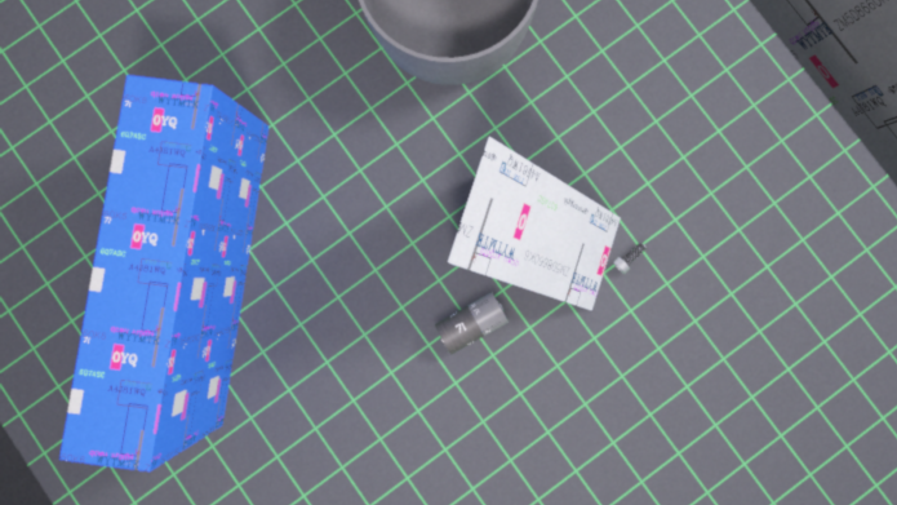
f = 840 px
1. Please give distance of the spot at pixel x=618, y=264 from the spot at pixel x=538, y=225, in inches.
About 4.7 inches
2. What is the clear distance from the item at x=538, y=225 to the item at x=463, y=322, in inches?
About 0.4 inches
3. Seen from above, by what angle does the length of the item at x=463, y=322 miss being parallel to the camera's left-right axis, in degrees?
About 29°
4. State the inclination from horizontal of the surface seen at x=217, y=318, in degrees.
About 90°
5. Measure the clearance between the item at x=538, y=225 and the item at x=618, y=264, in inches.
About 0.2 inches
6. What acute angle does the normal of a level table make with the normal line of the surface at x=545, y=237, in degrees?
About 58°
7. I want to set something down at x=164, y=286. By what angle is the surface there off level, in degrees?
About 0°
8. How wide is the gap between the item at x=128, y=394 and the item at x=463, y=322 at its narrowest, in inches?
About 6.0 inches
